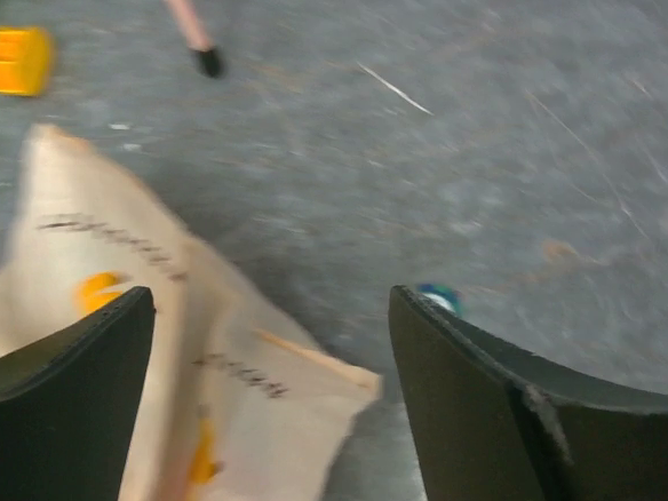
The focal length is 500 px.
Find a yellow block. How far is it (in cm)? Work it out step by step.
Location: (16, 54)
Endpoints: (14, 94), (16, 29)
Size in the image = sqrt((16 - 14)^2 + (94 - 29)^2) = 65 px
Physical size ≈ 5.7 cm
Distance = focal length * physical size / size in the image = 500 * 5.7 / 65 = 43.8 cm
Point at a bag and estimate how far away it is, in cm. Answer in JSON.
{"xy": [252, 400], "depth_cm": 26.9}
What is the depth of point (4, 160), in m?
0.439
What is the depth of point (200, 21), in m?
0.440
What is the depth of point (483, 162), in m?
0.356
